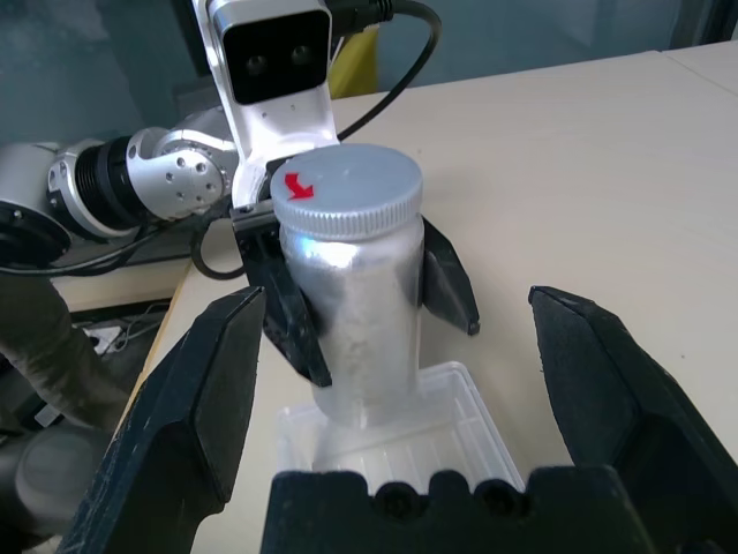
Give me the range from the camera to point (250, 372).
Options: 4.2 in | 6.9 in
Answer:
4.2 in
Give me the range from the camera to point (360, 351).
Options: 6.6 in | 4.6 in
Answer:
6.6 in
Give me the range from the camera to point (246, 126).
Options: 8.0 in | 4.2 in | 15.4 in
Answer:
8.0 in
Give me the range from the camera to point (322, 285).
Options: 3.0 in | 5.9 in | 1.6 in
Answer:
5.9 in
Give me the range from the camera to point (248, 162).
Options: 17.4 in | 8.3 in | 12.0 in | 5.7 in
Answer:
8.3 in
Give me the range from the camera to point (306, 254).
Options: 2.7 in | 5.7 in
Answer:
5.7 in
